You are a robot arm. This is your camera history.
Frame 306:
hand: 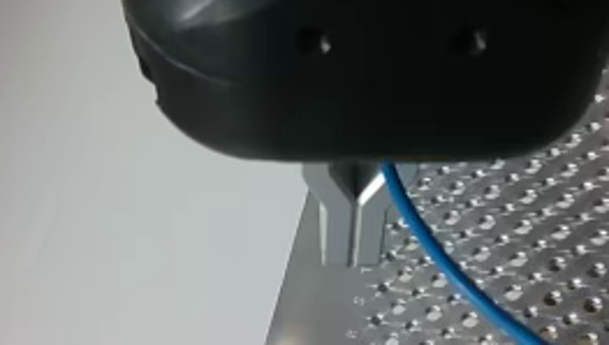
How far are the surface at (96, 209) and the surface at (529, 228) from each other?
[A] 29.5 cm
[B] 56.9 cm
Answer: [A]
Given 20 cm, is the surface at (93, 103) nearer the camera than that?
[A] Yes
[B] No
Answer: [B]
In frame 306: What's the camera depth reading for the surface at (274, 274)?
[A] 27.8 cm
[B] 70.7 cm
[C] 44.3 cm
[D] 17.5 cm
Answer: [C]
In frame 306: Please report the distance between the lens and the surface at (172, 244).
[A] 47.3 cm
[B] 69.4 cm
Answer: [A]
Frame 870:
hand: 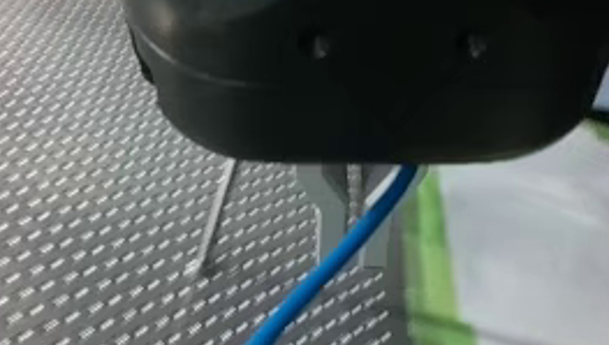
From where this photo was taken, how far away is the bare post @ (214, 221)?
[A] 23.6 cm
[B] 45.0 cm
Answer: [B]
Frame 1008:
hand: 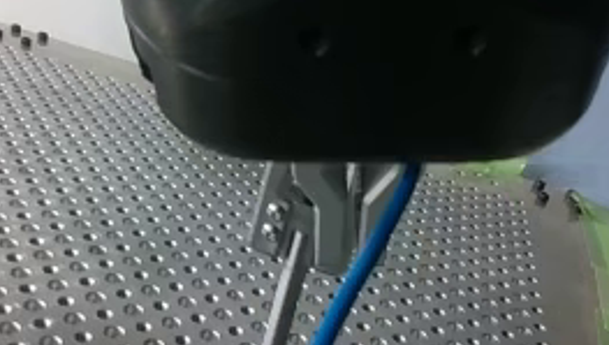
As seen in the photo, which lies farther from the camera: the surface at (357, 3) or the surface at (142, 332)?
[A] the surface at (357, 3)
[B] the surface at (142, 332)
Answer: [B]
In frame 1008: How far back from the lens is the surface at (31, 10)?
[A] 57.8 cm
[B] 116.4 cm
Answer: [B]
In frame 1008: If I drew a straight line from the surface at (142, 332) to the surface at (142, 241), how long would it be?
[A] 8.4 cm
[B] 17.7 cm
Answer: [A]
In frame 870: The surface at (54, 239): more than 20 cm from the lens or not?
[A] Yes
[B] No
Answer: [A]
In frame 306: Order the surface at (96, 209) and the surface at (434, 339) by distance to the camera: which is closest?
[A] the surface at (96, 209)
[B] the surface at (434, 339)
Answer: [B]
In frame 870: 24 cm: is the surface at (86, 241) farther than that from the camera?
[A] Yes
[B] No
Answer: [A]
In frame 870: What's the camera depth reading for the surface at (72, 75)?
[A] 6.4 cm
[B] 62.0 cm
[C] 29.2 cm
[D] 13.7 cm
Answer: [B]
